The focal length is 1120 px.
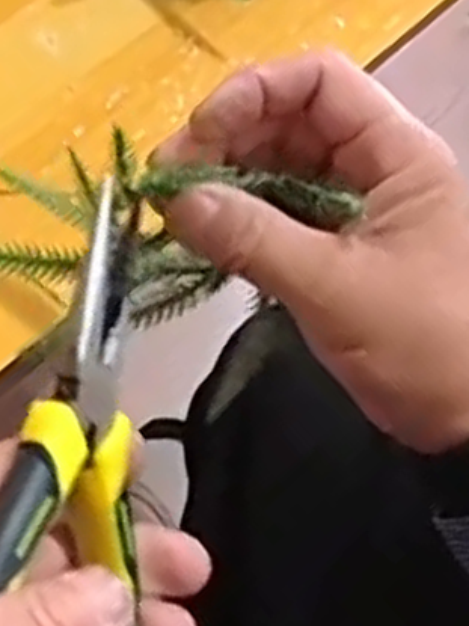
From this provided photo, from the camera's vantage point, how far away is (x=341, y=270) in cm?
33.2

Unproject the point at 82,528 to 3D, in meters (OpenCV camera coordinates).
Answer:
(-0.044, 0.061, 0.327)

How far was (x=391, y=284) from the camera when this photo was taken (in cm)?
33.0

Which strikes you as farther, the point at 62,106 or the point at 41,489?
the point at 62,106

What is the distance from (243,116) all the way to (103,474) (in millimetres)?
116

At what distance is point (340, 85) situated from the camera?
1.112 feet

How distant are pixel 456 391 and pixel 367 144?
0.256ft

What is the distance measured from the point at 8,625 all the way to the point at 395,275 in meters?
0.145

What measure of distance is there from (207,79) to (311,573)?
8.56 inches

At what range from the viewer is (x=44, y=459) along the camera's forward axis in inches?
11.65

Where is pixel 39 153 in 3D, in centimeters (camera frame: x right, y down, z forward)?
(-8.2, -6.7, 46.7)

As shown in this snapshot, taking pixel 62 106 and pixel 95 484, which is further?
pixel 62 106

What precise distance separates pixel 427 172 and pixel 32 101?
205mm

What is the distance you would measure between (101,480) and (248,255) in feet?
0.261

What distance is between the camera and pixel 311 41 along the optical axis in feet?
1.671

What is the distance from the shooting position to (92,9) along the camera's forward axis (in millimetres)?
500

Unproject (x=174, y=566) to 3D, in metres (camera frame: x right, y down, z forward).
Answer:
(-0.018, 0.074, 0.340)

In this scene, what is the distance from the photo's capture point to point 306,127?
35.3cm

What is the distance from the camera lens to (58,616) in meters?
0.272

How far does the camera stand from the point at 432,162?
341 mm
